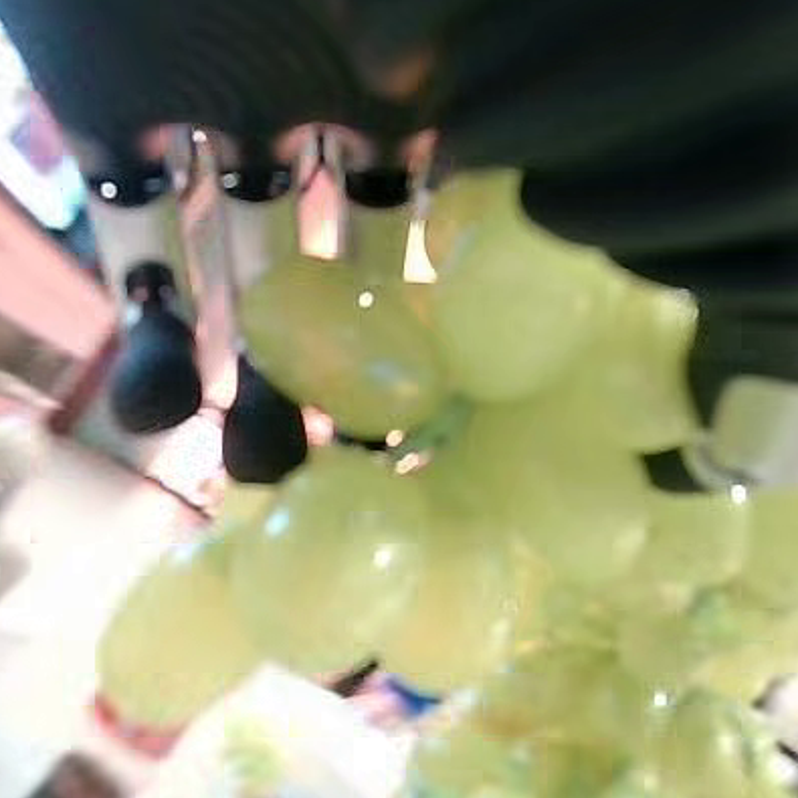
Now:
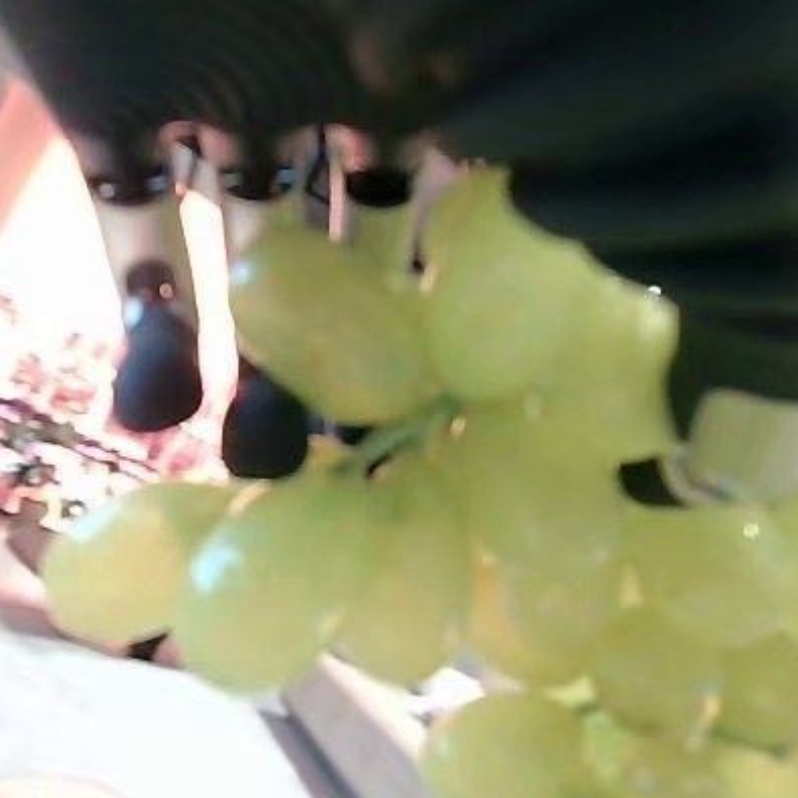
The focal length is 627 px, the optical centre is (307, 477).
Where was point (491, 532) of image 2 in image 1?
moved
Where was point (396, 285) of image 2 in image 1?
moved
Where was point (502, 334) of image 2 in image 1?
moved
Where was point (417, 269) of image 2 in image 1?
moved
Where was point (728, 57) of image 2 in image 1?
on the gripper
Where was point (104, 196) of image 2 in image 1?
on the gripper
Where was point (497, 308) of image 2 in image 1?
moved
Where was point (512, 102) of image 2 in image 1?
on the gripper
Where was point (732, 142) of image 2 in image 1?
on the gripper
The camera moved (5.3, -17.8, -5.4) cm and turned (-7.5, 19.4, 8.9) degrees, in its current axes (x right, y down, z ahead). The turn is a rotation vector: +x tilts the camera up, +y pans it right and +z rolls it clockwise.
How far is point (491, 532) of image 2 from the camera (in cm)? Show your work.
Match in image 1: it moved, so can't triangulate
Depth ≈ 10.5 cm
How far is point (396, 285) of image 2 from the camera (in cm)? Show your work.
Match in image 1: it moved, so can't triangulate
Depth ≈ 9.6 cm
